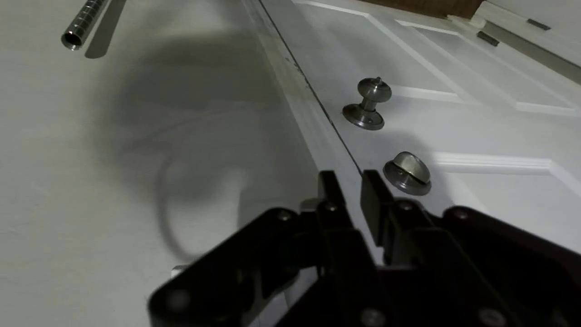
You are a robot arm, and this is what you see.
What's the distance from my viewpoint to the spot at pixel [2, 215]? approx. 26.1 centimetres
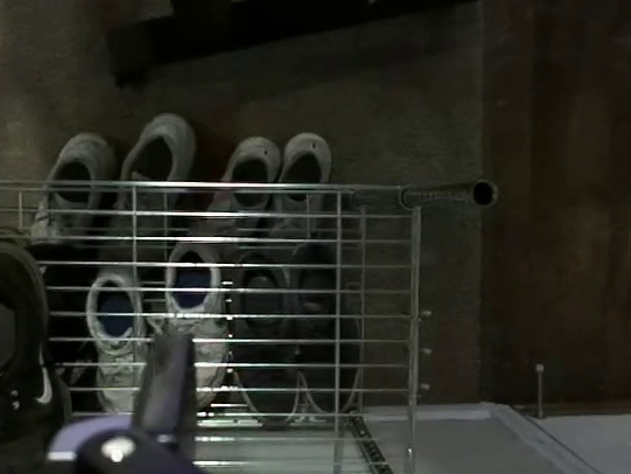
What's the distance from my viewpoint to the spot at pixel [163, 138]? approx. 151.4 centimetres
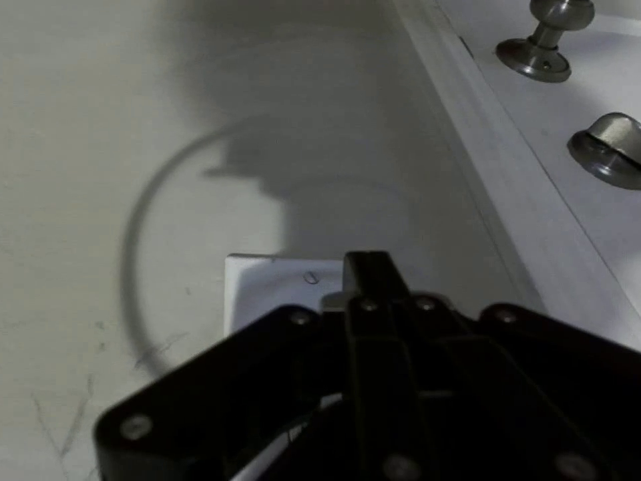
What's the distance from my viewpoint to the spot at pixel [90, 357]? approx. 19.6 centimetres
